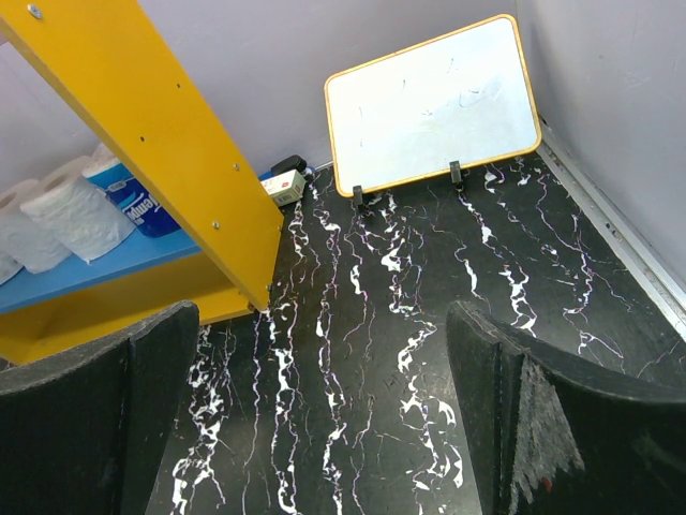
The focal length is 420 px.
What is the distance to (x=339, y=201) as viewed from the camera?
2.300 feet

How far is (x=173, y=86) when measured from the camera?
1.708 ft

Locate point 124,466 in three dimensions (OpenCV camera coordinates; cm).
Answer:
(-5.0, 4.7, 9.5)

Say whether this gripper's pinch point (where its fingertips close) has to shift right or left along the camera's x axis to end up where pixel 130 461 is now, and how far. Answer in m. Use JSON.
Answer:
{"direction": "left", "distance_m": 0.042}

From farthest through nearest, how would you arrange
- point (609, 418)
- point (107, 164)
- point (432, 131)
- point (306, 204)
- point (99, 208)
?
point (306, 204) → point (432, 131) → point (99, 208) → point (107, 164) → point (609, 418)

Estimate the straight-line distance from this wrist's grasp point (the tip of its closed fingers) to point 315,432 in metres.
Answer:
0.34

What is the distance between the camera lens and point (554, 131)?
611 millimetres

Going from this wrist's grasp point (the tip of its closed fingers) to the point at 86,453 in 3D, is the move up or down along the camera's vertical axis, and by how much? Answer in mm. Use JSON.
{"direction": "down", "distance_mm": 20}

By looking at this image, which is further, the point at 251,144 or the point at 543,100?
the point at 251,144

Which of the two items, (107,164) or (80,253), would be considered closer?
(107,164)

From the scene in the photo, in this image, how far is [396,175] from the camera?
62.8 cm

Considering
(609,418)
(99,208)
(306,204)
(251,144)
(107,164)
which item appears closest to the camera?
(609,418)

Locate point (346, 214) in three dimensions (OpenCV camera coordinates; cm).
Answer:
(0.5, -7.5, 67.1)

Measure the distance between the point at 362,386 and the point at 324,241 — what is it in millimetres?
256

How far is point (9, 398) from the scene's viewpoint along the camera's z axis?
6.2 cm

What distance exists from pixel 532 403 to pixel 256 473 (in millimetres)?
426

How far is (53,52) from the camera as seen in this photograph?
36.6 centimetres

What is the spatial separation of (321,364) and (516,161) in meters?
0.39

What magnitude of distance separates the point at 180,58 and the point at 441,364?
61.6cm

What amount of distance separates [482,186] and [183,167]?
1.295ft

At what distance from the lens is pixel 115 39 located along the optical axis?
443 mm

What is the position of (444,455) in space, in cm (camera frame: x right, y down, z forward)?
(9.1, 17.6, 38.0)

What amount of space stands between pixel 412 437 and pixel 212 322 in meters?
0.35

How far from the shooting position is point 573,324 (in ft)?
1.35

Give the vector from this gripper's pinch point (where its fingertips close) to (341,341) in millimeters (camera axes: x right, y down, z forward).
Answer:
(5, 80, 361)

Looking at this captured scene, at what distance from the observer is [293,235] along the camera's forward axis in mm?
689
